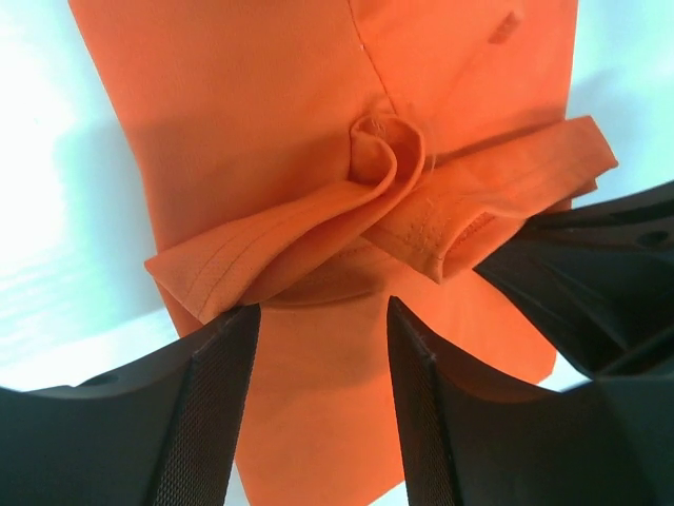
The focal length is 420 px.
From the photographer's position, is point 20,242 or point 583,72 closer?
point 20,242

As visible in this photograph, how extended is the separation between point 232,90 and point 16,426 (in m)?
0.109

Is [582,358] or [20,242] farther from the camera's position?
[582,358]

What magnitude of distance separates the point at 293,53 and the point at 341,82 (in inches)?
0.77

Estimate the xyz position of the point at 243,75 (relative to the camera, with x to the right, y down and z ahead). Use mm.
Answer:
(-29, -56, 127)

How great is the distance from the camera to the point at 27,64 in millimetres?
113

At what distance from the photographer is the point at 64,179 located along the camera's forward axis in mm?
125

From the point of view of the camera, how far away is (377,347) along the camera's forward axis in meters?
0.176

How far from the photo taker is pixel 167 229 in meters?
0.129

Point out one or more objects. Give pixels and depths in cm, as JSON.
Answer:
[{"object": "orange t-shirt", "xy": [263, 116], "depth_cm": 13.3}]

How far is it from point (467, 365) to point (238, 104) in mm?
100

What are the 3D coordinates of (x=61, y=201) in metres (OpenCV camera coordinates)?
(-0.085, -0.017, 0.127)

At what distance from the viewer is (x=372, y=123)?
149mm

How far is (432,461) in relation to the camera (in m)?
0.075

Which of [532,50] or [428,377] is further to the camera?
[532,50]

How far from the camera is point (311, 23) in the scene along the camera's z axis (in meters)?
0.132

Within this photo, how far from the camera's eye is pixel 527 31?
17.9cm

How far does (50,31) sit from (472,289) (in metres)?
0.191
